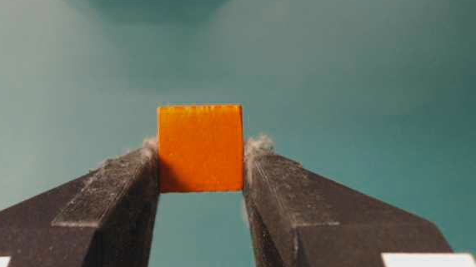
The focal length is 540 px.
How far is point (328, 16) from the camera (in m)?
0.371
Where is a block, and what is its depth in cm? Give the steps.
Location: (200, 147)
Edges: (199, 105), (201, 191)
Size in pixels = sqrt((201 - 199)**2 + (191 - 105)**2) = 86 px
Physical size ~ 2.5 cm
Distance from the camera = focal length * physical size / size in pixels = 540 * 2.5 / 86 = 15.7 cm
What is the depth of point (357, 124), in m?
0.340
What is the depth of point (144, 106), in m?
0.341
